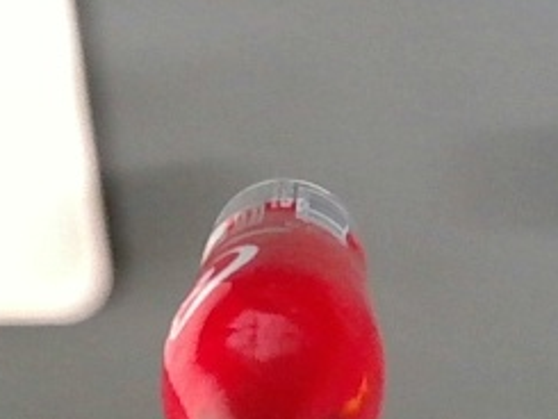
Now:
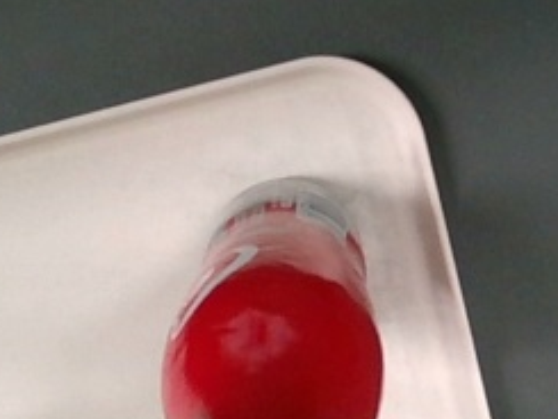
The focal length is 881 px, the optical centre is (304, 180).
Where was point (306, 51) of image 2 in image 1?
out of view
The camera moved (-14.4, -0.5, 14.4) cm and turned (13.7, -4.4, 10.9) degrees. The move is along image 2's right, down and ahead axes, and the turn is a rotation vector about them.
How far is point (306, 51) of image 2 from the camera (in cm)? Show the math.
Same point in image 1: out of view, so can't triangulate
Estimated depth ~ 29.5 cm
